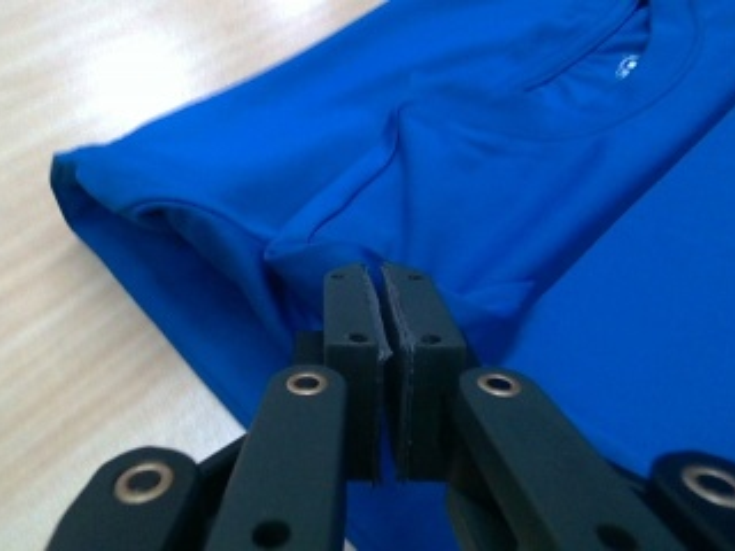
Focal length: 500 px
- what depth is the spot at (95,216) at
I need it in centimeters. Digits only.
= 16.2
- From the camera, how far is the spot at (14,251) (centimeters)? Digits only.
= 15.9
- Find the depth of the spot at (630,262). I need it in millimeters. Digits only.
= 144
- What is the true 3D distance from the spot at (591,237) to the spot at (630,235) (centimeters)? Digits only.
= 1.1
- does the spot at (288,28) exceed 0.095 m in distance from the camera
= yes
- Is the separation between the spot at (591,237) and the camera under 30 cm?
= yes
